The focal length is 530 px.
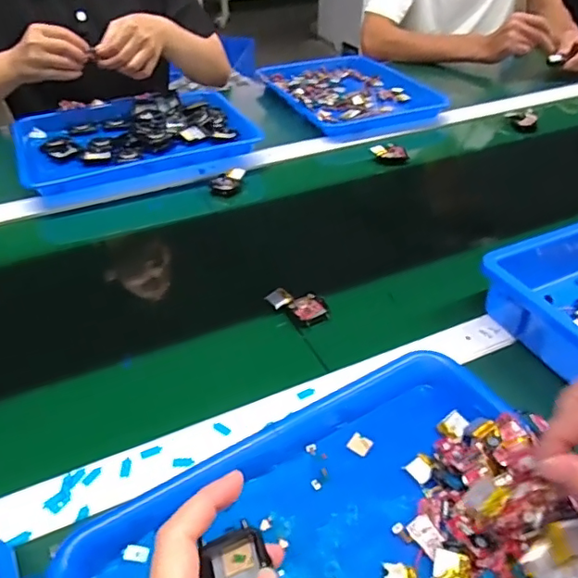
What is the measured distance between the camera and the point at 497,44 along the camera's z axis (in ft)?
3.30

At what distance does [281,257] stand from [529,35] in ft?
3.75

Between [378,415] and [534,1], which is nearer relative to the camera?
[378,415]

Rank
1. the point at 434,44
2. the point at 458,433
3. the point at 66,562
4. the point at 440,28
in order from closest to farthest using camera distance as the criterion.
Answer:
1. the point at 66,562
2. the point at 458,433
3. the point at 434,44
4. the point at 440,28

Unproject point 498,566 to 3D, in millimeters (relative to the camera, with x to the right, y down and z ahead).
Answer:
(129, 171, 327)

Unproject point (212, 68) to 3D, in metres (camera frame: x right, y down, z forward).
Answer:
(-0.141, -0.408, 0.981)

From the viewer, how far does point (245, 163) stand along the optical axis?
76.3 centimetres

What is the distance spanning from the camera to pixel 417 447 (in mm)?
411

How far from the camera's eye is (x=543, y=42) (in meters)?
0.97

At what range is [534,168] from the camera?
172.9 centimetres

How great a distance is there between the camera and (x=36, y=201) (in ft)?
2.21

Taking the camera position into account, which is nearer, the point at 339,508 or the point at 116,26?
the point at 339,508

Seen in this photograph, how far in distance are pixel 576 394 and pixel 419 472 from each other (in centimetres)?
14.0

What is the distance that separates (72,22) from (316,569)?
0.90 meters

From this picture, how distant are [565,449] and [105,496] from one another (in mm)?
302

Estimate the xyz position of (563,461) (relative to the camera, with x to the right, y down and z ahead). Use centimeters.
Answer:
(13.8, 8.7, 26.7)

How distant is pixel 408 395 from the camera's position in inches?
17.13

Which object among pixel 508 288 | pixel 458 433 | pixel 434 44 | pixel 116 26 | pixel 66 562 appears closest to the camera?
pixel 66 562

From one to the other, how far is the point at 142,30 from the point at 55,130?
0.20m

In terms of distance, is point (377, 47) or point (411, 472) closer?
point (411, 472)

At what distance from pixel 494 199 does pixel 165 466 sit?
1767mm

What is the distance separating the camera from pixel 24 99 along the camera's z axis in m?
0.89

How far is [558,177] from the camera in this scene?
168.6cm
